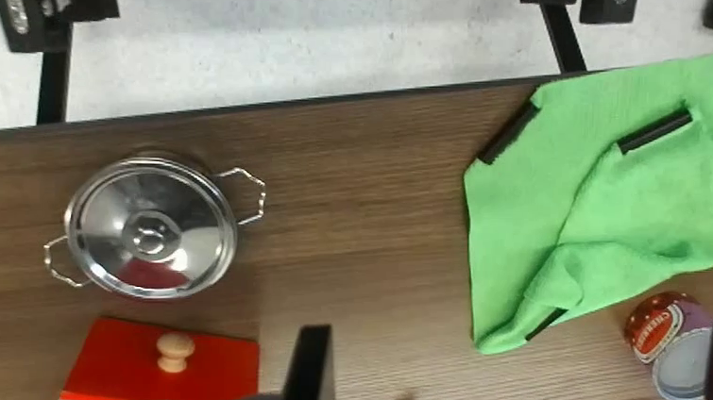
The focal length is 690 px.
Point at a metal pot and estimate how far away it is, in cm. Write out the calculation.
Position in the image: (148, 236)
Opposite edges: (65, 210), (237, 239)
Apparent size = sqrt((237 - 65)^2 + (239 - 210)^2) = 174 px
Real size: about 10.5 cm
Distance = focal length * real size / apparent size = 690 * 10.5 / 174 = 41.6 cm
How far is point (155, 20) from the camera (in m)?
1.06
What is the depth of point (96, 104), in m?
1.10
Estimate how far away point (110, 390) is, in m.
0.42
